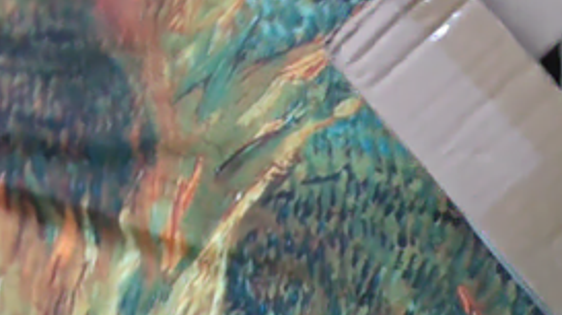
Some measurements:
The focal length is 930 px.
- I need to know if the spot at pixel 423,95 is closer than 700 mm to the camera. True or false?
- True
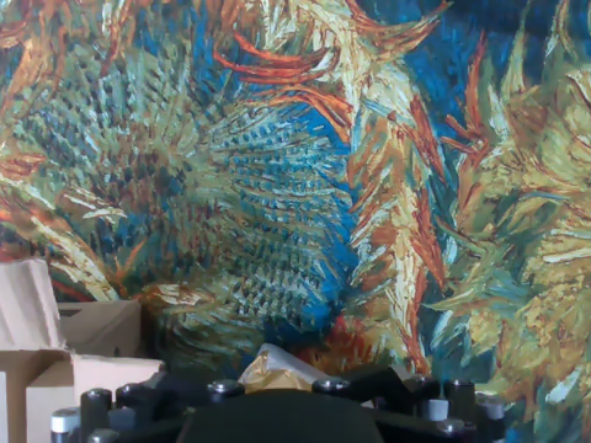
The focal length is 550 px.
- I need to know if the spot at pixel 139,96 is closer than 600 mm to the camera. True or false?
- True
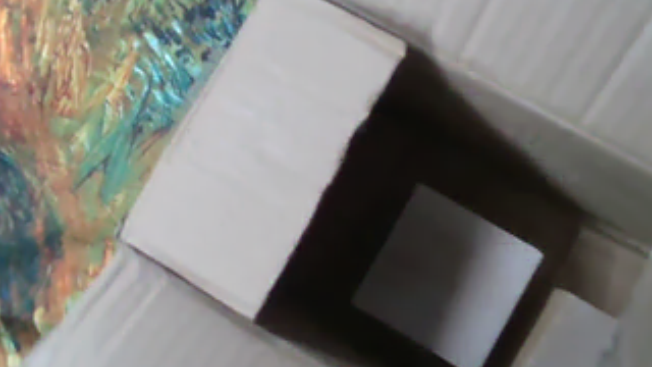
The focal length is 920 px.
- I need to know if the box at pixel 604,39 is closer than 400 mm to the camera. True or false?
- True
